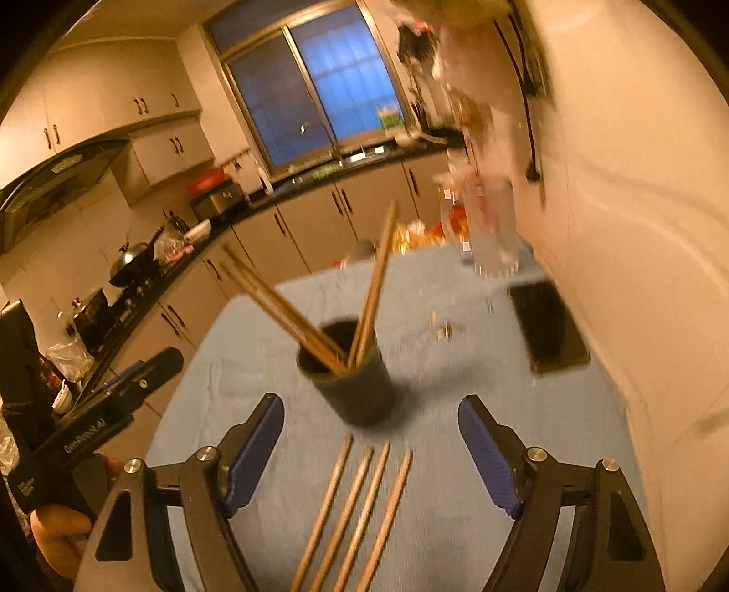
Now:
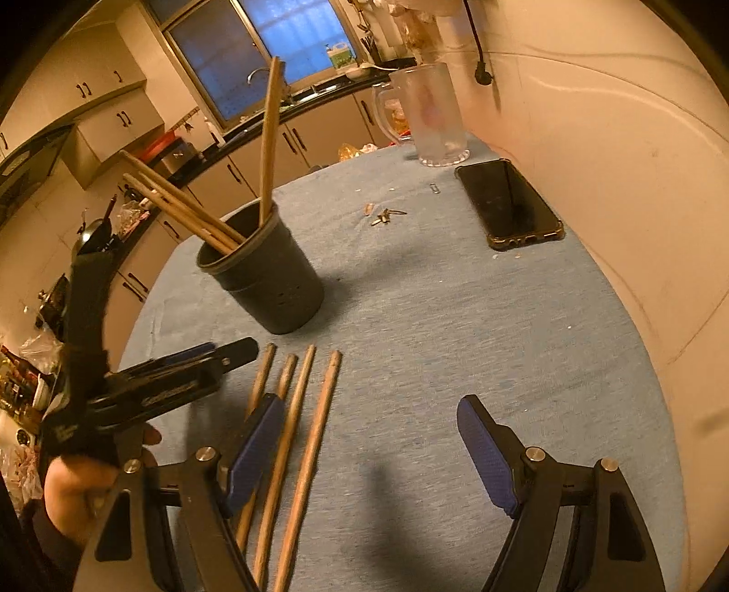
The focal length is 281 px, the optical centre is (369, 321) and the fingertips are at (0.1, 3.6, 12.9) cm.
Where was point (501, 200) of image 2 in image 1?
[543, 327]
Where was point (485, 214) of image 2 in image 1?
[529, 341]
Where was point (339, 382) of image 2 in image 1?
[410, 474]
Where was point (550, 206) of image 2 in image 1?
[582, 337]
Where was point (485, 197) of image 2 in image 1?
[531, 323]
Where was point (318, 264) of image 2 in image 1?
[388, 368]
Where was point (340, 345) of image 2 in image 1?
[411, 444]
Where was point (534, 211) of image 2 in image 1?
[569, 343]
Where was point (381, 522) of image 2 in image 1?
[435, 573]
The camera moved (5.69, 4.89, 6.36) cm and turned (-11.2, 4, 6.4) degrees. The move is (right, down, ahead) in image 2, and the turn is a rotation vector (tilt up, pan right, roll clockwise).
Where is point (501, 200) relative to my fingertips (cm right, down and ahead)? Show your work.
Match in image 1: (543, 327)
Lens distortion: too large to triangulate
Depth by eye ≈ 24.6 cm
Right of the camera ≈ 13.6 cm
Down from the camera ≈ -12.5 cm
From the fingertips = (right, down, depth) - fingertips = (13.6, -12.5, 24.6) - (0.1, 3.6, 12.9) = (13.5, -16.1, 11.7) cm
Between the fingers? no
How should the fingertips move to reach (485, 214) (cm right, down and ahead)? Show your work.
Match in image 1: (529, 341)
Lens distortion: too large to triangulate
Depth by eye ≈ 24.3 cm
Right of the camera ≈ 11.3 cm
Down from the camera ≈ -10.4 cm
From the fingertips = (right, down, depth) - fingertips = (11.3, -10.4, 24.3) - (0.1, 3.6, 12.9) = (11.2, -14.0, 11.4) cm
Between the fingers? no
